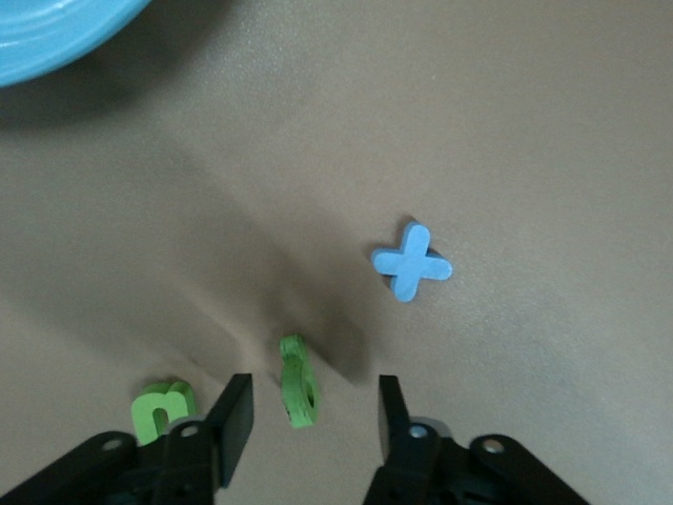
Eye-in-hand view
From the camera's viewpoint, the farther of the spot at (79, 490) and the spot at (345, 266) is the spot at (345, 266).
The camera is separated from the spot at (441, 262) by 6.0 inches.
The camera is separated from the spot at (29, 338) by 6.4 inches.
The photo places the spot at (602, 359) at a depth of 6.8 inches.
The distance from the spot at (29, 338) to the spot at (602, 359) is 9.3 inches.
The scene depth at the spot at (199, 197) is 5.9 inches.
